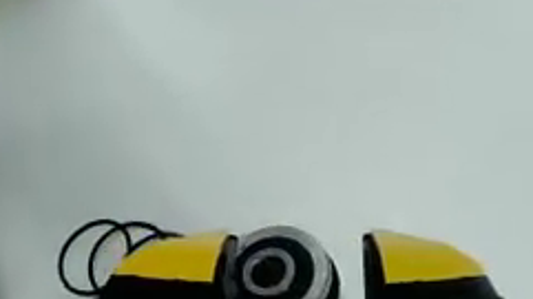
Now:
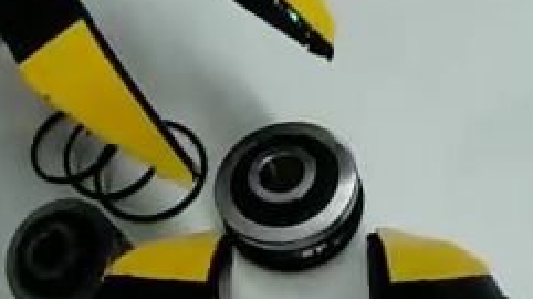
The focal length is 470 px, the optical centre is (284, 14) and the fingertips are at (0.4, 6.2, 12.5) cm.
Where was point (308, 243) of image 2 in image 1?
out of view
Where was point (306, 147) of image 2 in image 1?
[286, 248]
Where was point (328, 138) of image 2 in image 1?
[303, 238]
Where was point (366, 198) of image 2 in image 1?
[340, 269]
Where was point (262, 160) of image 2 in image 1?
[252, 262]
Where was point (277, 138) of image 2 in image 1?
[262, 241]
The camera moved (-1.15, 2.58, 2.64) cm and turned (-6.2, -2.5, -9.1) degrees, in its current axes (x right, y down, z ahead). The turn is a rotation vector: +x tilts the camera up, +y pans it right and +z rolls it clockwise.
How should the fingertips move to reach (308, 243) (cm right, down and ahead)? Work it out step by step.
Same point in image 1: out of view, so can't triangulate
Depth by eye ≈ 11.4 cm
Right of the camera ≈ 0.6 cm
Down from the camera ≈ 6.0 cm
Offset = (right, down, depth) - fingertips = (0.6, 6.0, 11.4) - (0.4, 6.2, 12.5) = (0.2, -0.2, -1.1) cm
Is that point where the fingertips would close? yes
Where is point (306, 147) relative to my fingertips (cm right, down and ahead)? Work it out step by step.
Same point in image 1: (286, 248)
Lens distortion: too large to triangulate
Depth by eye ≈ 13.3 cm
Right of the camera = (x - centre x) · depth / focal length = (306 - 284) · 13.3 / 470 = 0.6 cm
Down from the camera = (y - centre y) · depth / focal length = (147 - 14) · 13.3 / 470 = 3.8 cm
Offset = (right, down, depth) - fingertips = (0.6, 3.8, 13.3) - (0.4, 6.2, 12.5) = (0.2, -2.4, 0.8) cm
Is that point where the fingertips would close? no
